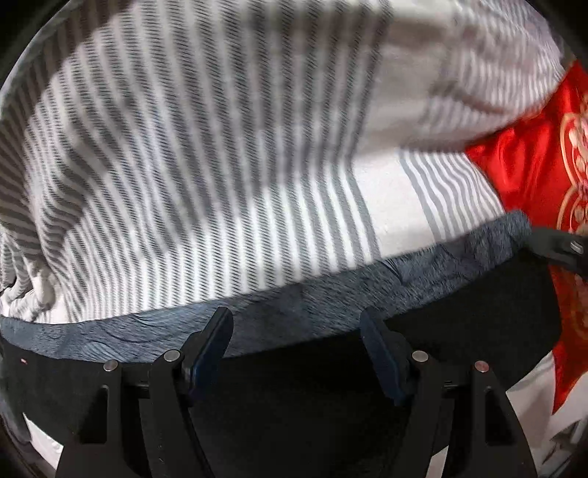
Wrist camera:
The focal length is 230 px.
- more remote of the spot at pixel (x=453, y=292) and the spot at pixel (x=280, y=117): The spot at pixel (x=453, y=292).
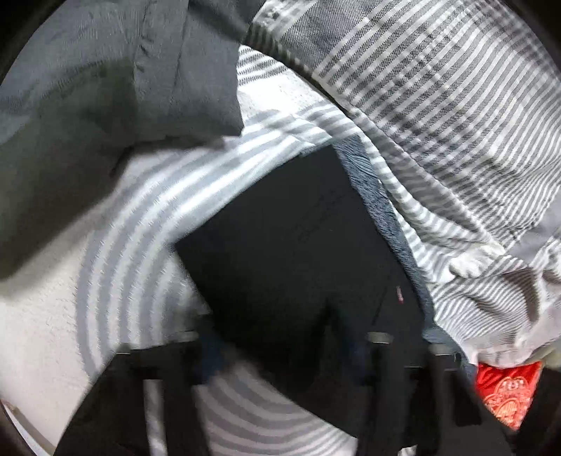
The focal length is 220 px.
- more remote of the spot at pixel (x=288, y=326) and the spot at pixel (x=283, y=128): The spot at pixel (x=283, y=128).
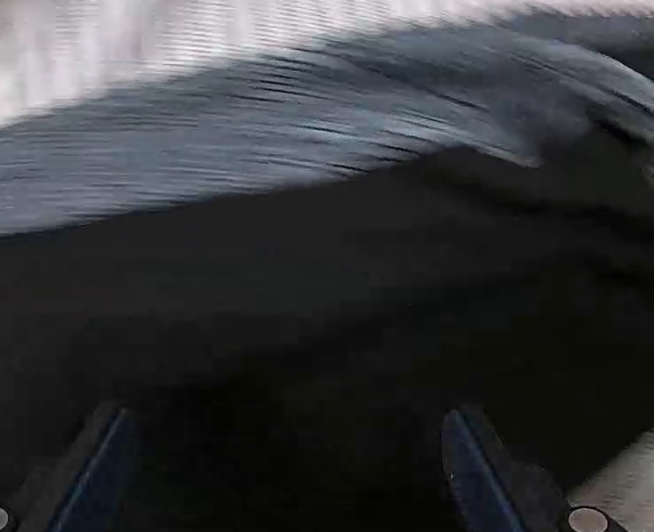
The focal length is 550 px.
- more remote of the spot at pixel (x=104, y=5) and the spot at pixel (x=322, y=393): The spot at pixel (x=104, y=5).
